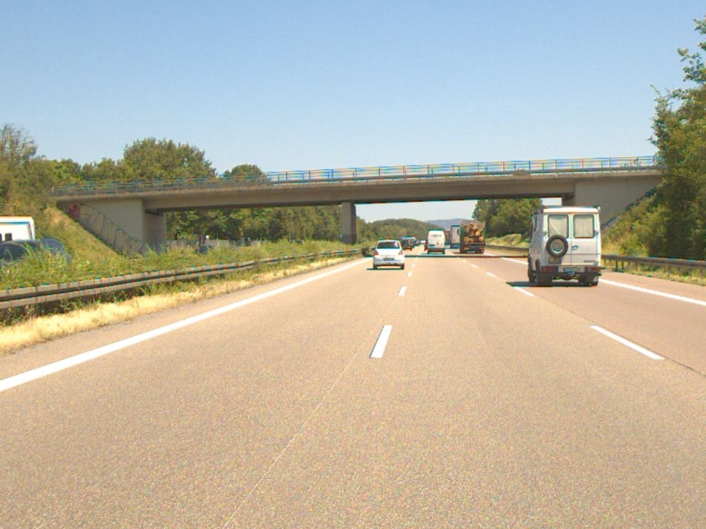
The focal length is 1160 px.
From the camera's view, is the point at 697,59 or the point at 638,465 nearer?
the point at 638,465

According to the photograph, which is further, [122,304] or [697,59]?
[697,59]

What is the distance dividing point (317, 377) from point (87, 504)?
249 inches

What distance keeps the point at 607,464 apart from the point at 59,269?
1674 centimetres

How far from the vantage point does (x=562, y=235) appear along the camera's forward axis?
124 feet

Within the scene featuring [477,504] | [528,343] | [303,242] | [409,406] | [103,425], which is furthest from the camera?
[303,242]

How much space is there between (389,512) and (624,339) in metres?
11.8

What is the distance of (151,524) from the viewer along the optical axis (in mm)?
6418

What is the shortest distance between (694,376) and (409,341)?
5801 millimetres

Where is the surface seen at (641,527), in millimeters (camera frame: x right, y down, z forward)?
(1546, 1342, 6175)

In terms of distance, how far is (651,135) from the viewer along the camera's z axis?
2433 inches

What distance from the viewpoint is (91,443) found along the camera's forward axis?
9.07 m

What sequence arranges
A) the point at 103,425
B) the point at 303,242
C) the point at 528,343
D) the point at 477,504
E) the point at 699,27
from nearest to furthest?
1. the point at 477,504
2. the point at 103,425
3. the point at 528,343
4. the point at 699,27
5. the point at 303,242

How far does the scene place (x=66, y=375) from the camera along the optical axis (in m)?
14.0

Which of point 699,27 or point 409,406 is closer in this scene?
point 409,406

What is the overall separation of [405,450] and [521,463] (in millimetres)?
965

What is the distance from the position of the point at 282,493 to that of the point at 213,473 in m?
0.81

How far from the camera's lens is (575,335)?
61.2ft

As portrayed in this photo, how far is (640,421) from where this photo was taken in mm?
9839

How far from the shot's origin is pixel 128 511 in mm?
6789

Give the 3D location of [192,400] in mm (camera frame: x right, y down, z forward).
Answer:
(-1540, 1247, 11413)

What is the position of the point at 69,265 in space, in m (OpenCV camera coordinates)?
(-5.79, 0.01, 24.33)

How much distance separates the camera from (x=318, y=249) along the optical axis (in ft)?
247
